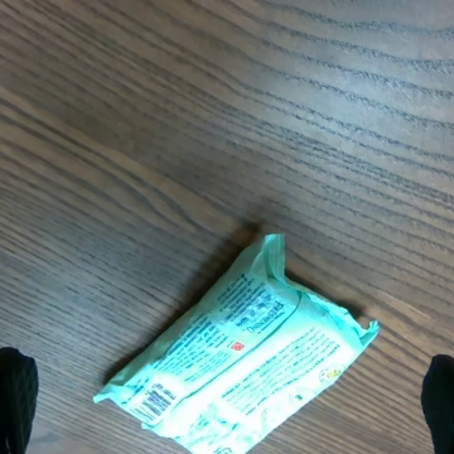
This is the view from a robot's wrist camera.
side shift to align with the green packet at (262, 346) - right by 0.017 m
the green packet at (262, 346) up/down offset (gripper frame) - down by 0.054 m
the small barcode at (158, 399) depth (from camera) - 0.199 m
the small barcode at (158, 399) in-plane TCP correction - left by 0.032 m / down by 0.090 m
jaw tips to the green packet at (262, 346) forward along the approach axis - 0.068 m
